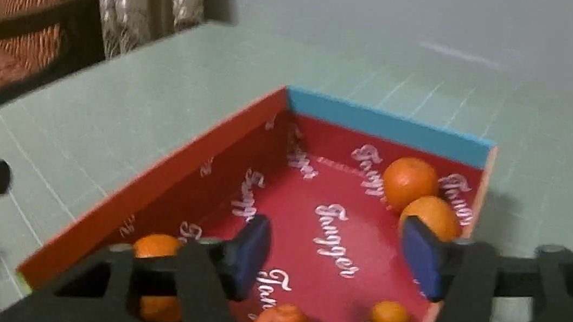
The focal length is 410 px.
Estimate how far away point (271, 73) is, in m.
0.473
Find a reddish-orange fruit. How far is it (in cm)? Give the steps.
Pixel: (408, 180)
Edge pixels: (384, 192), (433, 168)
Size in pixels = √((433 − 384)² + (192 − 168)²) = 55 px
Real size ≈ 3.6 cm
Distance = focal length × real size / size in pixels = 410 × 3.6 / 55 = 26.8 cm
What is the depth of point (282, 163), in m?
0.319
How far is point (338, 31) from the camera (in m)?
0.596
